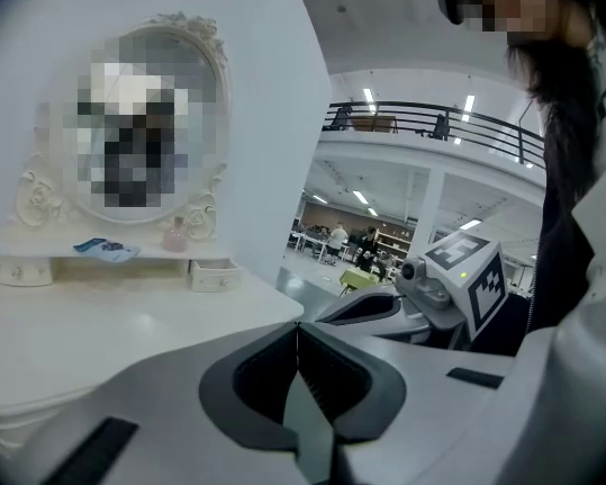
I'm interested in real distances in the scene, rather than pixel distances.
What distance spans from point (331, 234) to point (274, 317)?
16.549 ft

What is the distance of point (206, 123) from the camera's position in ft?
1.553

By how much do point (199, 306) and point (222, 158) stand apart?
50.6 cm

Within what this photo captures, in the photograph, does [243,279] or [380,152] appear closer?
[243,279]

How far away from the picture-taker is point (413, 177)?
105.87 inches

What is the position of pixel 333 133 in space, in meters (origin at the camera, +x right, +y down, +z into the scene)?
(0.587, -2.099, 2.894)

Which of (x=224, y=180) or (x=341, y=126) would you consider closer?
(x=224, y=180)

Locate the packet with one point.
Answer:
(105,249)

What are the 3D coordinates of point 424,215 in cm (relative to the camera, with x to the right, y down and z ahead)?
(174.7, -38.1, 212.6)

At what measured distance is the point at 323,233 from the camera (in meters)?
5.428

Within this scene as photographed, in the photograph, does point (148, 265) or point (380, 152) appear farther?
point (380, 152)

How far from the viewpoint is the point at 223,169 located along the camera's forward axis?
1.870 feet

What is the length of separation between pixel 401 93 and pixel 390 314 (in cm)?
513.7

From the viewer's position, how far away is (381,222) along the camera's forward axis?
202.78 inches

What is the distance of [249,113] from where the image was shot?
56.5cm

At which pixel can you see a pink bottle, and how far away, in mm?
(174, 234), 436 mm

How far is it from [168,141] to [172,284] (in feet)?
1.491

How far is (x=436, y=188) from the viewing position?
2010 millimetres

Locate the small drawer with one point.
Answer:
[216,276]

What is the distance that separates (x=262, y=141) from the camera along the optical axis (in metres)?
0.682
